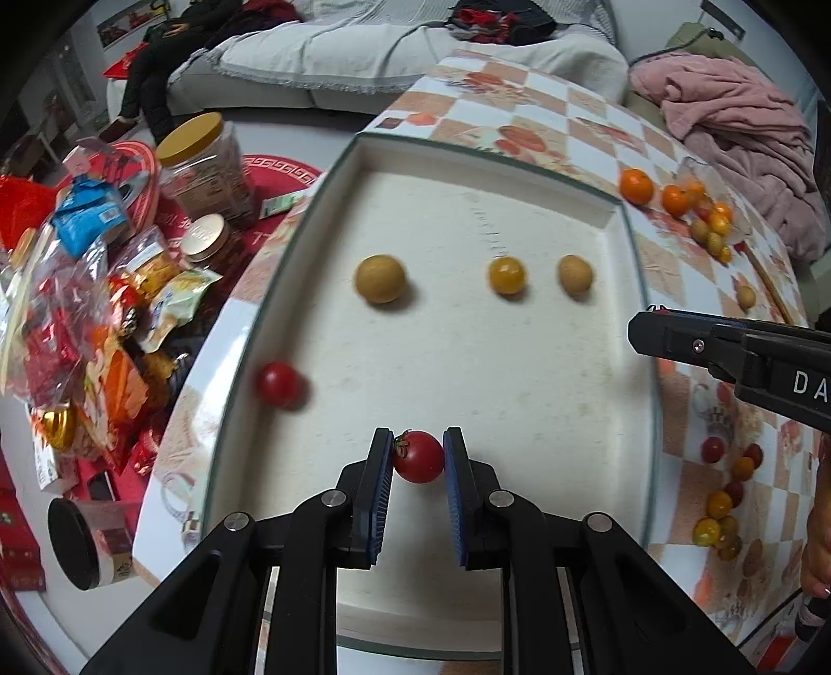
Prompt: Find the true width of the brown fruit at x=379, y=277.
Response: 2.6 centimeters

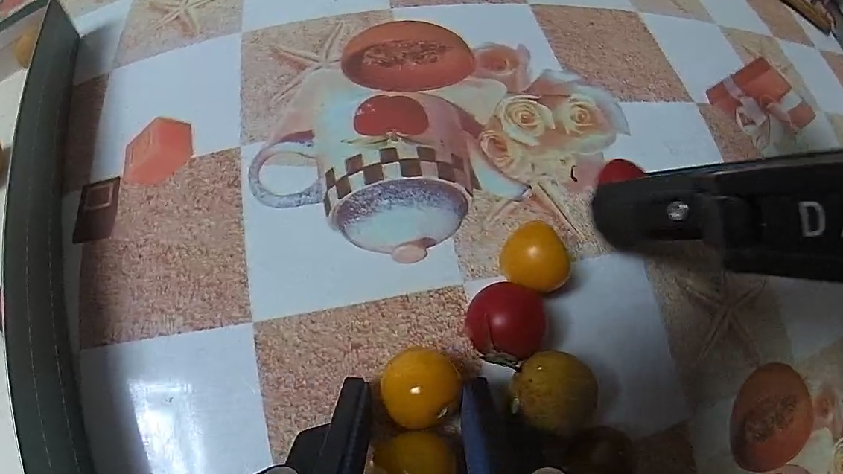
Prompt: Find the true width of the yellow cherry tomato at x=420, y=381.
Response: 2.0 centimeters

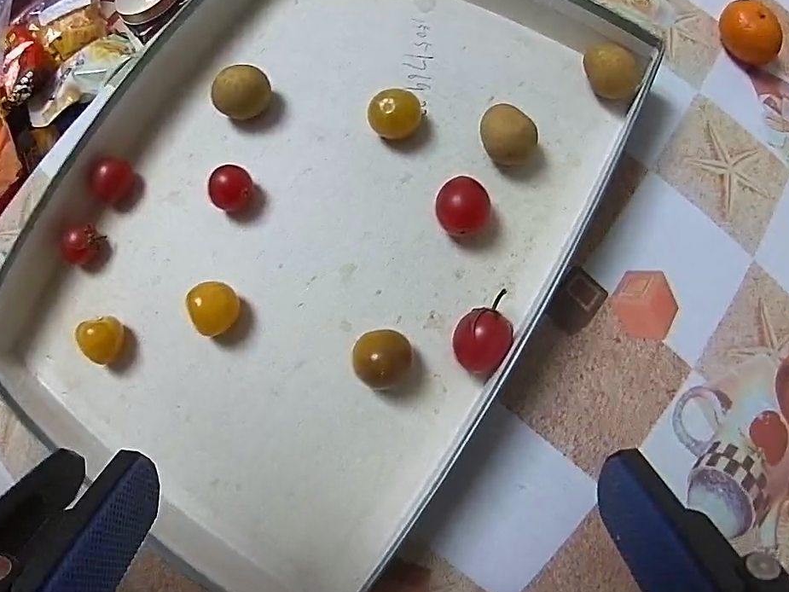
Prompt: Find the true width of the dull yellow-green fruit at x=509, y=133.
Response: 2.5 centimeters

